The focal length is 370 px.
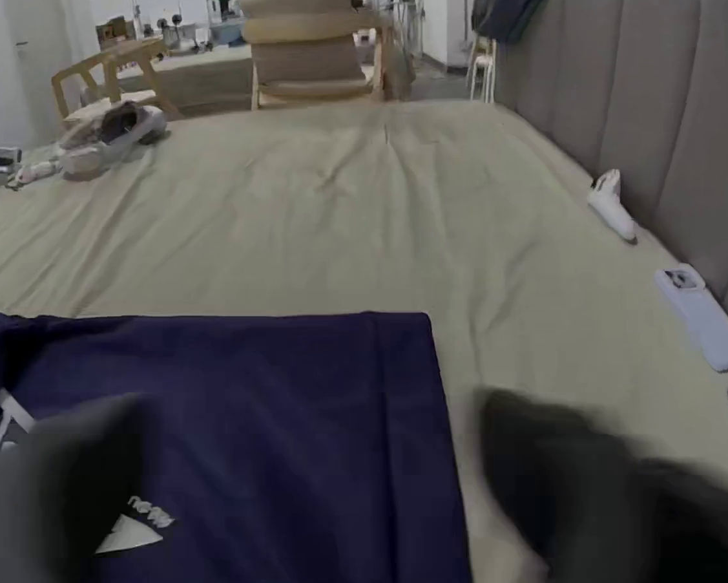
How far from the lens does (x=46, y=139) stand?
6.762ft

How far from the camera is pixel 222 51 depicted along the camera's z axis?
2.036 meters

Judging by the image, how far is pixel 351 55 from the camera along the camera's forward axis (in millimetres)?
1102

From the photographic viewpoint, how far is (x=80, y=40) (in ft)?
7.065

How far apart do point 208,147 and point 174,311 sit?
47.5 cm

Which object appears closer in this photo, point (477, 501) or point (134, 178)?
point (477, 501)

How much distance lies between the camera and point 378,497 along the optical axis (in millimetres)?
226

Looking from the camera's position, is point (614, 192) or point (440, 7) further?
point (440, 7)

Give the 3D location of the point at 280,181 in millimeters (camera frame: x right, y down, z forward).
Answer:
(-128, -168, 537)

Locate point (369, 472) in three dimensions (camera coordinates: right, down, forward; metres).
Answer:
(0.007, 0.125, 0.239)

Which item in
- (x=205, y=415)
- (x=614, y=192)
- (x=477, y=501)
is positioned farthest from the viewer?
(x=614, y=192)

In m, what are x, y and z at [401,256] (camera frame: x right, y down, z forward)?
(0.042, -0.038, 0.406)

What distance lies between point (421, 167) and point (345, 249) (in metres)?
0.245

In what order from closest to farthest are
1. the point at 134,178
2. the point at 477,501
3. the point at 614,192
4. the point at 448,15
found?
the point at 477,501, the point at 614,192, the point at 134,178, the point at 448,15

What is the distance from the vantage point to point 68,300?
1.114ft

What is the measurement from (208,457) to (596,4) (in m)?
0.769

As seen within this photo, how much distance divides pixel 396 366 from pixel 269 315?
0.129m

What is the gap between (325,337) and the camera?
0.313 metres

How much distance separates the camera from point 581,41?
467 millimetres

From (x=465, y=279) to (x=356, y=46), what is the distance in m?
1.169

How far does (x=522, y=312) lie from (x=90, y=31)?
166.22 inches

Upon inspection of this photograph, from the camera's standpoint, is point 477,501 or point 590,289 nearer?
point 477,501

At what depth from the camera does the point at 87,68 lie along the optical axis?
122.2cm
